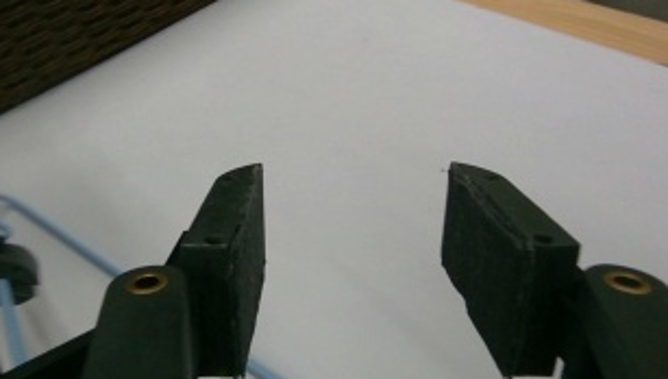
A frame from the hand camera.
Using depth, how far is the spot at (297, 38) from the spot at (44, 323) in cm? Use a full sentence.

The real-world distance between the spot at (297, 38) and the spot at (44, 323) is approximately 28.2 centimeters.

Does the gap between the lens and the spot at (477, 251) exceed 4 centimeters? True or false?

true

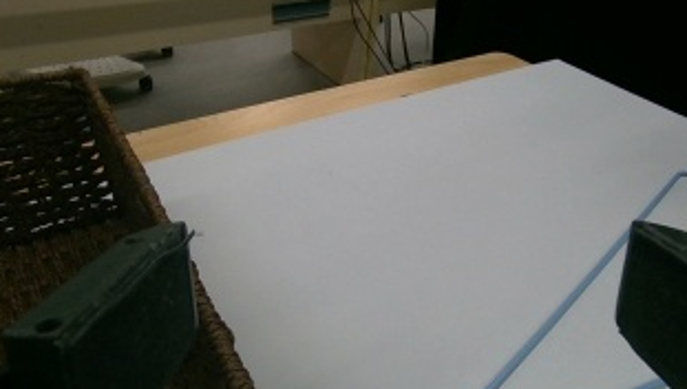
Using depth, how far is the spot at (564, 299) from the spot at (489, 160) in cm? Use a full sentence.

The real-world distance between the spot at (564, 299) and the spot at (489, 160) is approximately 18.0 centimeters.

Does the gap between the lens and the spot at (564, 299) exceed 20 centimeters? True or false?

true

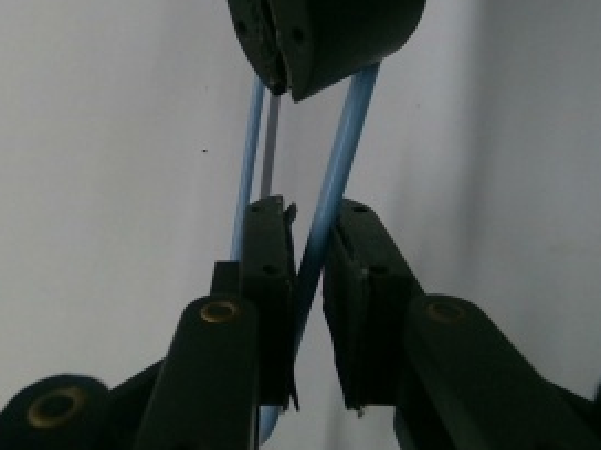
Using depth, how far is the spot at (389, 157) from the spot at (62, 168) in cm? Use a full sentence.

The real-world distance between the spot at (389, 157) and the spot at (62, 168) is approximately 16.5 centimeters.

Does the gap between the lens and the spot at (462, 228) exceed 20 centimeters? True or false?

false

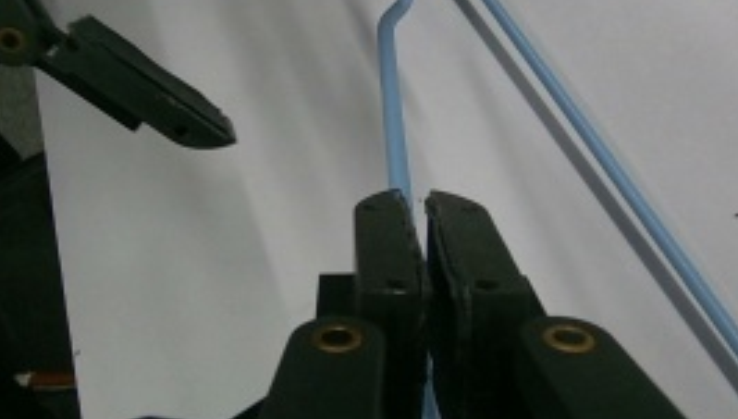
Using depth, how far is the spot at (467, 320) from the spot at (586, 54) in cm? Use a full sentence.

The real-world distance between the spot at (467, 320) and the spot at (586, 54) is approximately 13.9 centimeters.

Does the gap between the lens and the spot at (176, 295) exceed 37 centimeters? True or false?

false

